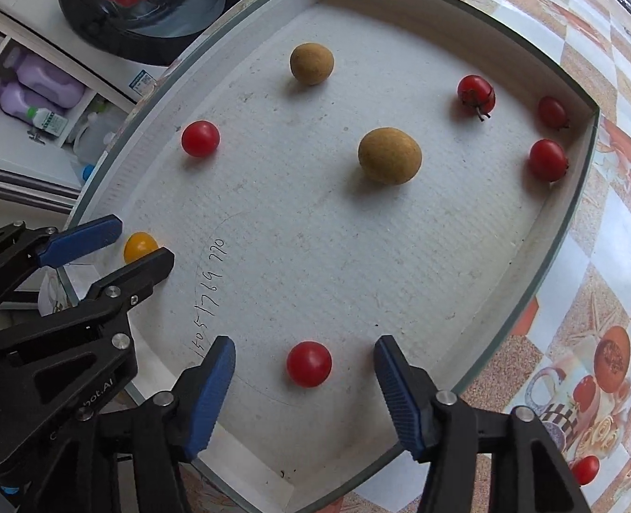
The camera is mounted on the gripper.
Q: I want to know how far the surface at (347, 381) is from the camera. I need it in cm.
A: 12.7 cm
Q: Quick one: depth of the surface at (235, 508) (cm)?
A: 12.5 cm
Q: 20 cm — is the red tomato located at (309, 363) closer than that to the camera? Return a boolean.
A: true
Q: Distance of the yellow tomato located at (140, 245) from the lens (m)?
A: 0.136 m
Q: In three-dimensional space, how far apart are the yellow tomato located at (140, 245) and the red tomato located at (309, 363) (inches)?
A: 4.3 in
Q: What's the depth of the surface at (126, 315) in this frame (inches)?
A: 3.8 in
